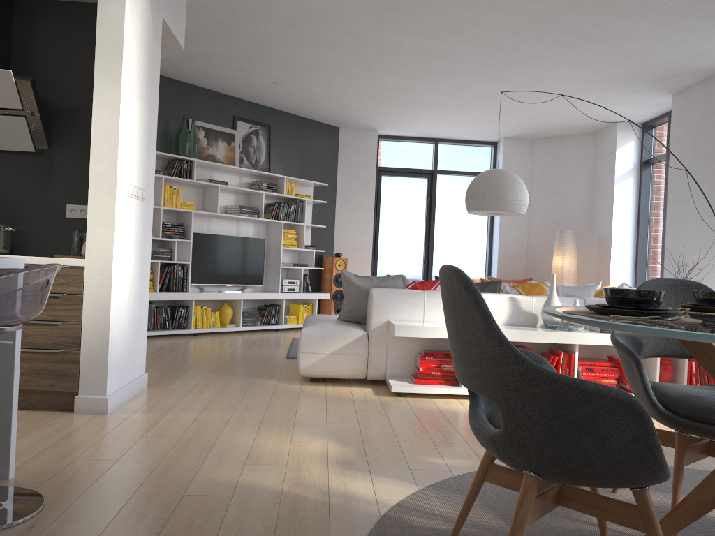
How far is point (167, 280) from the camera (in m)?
7.12
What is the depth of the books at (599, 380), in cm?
448.5
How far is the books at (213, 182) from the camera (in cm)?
754.9
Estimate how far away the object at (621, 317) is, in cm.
174.4
